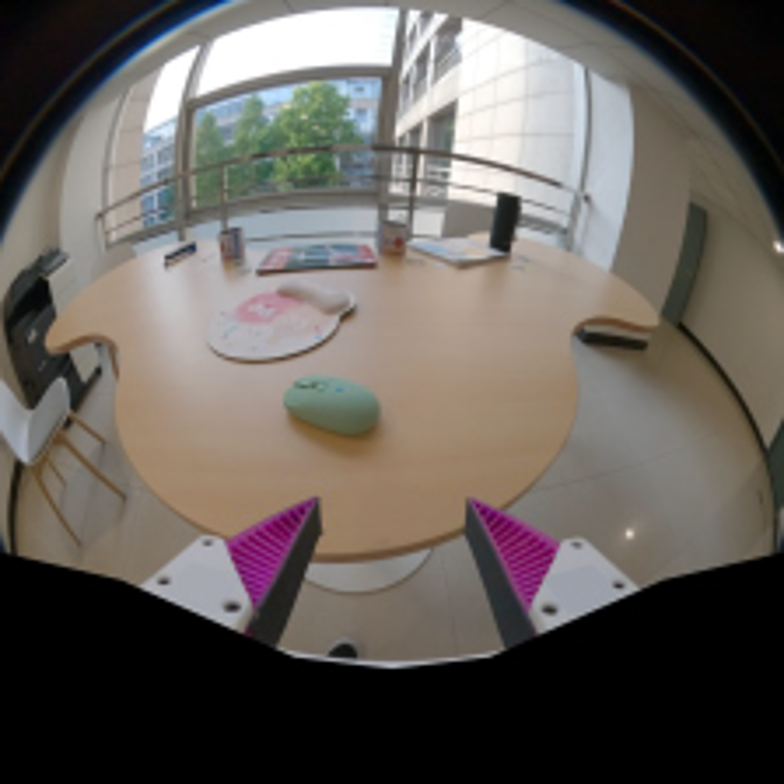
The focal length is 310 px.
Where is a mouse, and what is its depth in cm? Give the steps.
Location: (341, 407)
Opposite edges: (324, 428), (340, 379)
Size in pixels = sqrt((340 - 324)**2 + (428 - 379)**2) = 52 px
Real size ~ 5.2 cm
Depth = focal length * real size / size in pixels = 310 * 5.2 / 52 = 31.0 cm
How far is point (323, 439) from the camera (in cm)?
29.2
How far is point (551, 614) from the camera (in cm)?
5.9
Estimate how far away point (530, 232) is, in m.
2.06
